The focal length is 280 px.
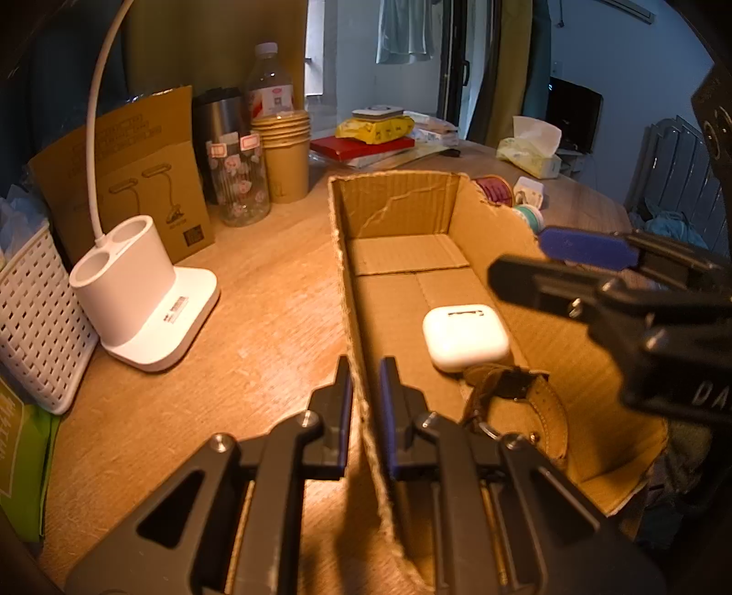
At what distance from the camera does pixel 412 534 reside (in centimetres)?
9.4

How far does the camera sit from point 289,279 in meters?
0.229

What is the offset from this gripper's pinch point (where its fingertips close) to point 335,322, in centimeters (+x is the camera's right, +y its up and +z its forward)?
(-2.0, 1.6, 6.6)

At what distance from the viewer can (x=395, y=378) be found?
102 mm

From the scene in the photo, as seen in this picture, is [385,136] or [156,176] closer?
[156,176]

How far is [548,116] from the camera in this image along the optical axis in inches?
47.90

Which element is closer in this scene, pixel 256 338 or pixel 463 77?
pixel 256 338

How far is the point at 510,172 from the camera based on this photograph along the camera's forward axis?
462 mm

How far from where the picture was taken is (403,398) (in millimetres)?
91

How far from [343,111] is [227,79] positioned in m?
2.179

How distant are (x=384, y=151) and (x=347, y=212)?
0.275 meters

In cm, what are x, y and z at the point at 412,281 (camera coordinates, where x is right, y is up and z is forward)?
(3.8, 1.1, 22.1)

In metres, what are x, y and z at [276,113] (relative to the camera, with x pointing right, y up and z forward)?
(-0.118, 0.244, 0.304)

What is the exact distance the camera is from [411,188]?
24.0cm

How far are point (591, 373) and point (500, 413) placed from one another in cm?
5.8

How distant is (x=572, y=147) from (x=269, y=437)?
182.0 cm

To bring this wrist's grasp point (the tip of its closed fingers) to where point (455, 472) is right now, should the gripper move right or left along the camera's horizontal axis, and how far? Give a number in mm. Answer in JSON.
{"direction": "right", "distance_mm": 23}

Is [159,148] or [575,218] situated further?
[575,218]

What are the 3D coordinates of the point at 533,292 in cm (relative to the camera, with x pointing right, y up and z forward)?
(6.0, 0.1, 8.7)

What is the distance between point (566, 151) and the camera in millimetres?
1003

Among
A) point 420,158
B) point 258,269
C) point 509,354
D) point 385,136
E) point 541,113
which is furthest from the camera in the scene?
point 541,113

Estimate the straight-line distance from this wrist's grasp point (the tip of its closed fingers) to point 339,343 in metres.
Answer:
0.055

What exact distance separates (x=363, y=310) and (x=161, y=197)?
21.8cm

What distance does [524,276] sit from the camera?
0.089 metres

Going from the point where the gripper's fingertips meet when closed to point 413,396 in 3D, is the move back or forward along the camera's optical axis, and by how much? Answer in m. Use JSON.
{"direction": "back", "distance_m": 0.037}

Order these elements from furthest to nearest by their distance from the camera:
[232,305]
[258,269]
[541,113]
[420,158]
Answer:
[541,113], [420,158], [258,269], [232,305]

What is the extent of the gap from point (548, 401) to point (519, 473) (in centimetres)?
9.6
